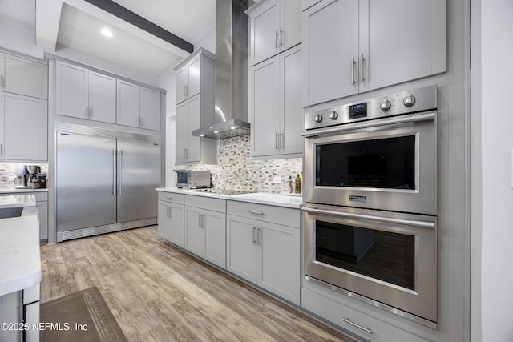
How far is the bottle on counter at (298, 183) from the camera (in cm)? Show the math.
Edge pixels: (298, 173), (297, 193)
Physical size ~ 22.4 cm
Size in pixels = sqrt((298 - 297)**2 + (193 - 173)**2) = 20 px
Focal length ~ 220 px
Depth = focal length * physical size / size in pixels = 220 * 22.4 / 20 = 246.4 cm
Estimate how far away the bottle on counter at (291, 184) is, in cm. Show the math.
Edge pixels: (289, 175), (291, 193)
Physical size ~ 20.6 cm
Size in pixels = sqrt((291 - 289)**2 + (193 - 175)**2) = 18 px
Depth = focal length * physical size / size in pixels = 220 * 20.6 / 18 = 251.8 cm
